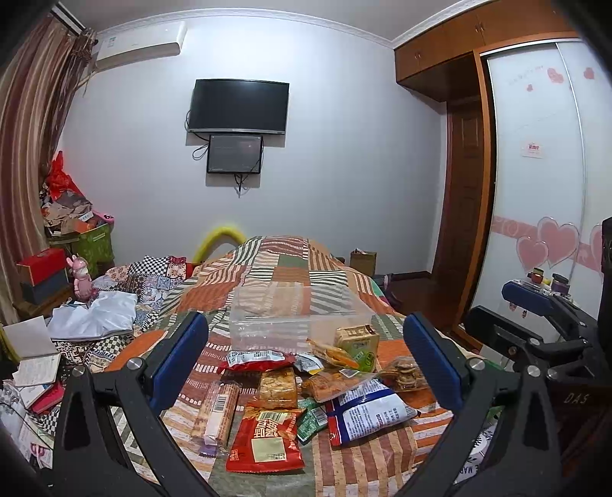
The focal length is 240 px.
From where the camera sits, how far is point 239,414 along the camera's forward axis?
242 millimetres

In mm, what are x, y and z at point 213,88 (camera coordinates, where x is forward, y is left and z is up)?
(1346, 688, 1170)

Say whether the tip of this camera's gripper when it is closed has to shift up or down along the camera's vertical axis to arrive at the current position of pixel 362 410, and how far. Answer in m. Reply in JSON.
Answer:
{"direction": "down", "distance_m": 0.156}

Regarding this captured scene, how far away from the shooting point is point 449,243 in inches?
82.85

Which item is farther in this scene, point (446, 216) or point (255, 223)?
point (446, 216)

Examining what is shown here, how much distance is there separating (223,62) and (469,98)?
228.8cm

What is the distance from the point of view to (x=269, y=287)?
619 mm

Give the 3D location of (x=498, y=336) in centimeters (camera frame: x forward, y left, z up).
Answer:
(8.8, -10.3, -4.8)

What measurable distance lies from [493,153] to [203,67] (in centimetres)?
214.9

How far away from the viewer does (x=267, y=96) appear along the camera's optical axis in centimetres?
148.2

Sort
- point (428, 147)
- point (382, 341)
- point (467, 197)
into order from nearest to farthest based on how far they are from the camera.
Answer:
point (382, 341) → point (467, 197) → point (428, 147)

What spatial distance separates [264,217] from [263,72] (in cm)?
120.6

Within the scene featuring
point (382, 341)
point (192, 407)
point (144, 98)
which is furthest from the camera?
point (144, 98)

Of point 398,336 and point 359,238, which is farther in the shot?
point 359,238

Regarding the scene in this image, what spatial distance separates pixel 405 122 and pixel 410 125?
0.067m

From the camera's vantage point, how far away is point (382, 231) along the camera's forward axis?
213.6 centimetres

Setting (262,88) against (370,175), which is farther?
(370,175)

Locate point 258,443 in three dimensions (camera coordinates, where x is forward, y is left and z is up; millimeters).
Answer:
(176, 50, -204)

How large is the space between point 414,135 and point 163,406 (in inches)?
98.64

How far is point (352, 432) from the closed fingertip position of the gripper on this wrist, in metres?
0.195

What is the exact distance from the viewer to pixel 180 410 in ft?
0.738

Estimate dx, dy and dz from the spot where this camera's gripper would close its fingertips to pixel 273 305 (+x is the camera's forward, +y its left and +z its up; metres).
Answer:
(0.423, 0.081, -0.106)

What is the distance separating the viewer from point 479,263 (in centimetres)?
119.3

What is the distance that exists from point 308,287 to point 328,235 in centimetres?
137.3

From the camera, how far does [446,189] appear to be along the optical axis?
2.120m

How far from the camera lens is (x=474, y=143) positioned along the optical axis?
166.5 centimetres

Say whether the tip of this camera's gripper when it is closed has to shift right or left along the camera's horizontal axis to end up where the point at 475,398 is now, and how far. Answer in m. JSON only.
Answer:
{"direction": "right", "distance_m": 0.051}
